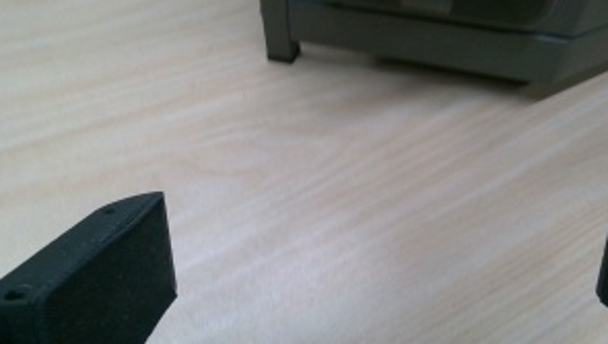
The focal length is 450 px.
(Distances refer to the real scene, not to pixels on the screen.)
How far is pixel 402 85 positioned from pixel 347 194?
6.2 cm

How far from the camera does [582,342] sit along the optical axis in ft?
0.340

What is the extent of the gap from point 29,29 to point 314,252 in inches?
6.99

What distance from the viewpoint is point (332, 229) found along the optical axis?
0.435ft

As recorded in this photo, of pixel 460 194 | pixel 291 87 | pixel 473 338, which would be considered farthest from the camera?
pixel 291 87

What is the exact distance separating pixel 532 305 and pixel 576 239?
0.092 ft

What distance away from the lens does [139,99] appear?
177 millimetres

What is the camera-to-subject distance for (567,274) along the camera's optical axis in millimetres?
117

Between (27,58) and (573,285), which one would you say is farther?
(27,58)

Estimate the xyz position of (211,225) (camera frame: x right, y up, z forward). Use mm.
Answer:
(-27, -16, 135)

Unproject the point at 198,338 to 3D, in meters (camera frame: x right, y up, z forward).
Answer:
(-0.026, -0.041, 0.112)

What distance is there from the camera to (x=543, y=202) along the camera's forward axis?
13.5cm

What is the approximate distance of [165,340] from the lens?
11.1cm

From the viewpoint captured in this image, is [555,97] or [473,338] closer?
[473,338]

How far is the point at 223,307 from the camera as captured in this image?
0.117 meters

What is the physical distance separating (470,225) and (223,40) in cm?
13.5

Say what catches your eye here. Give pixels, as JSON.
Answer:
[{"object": "dark grey tray", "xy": [483, 38]}]

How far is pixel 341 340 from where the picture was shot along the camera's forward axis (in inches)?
4.30
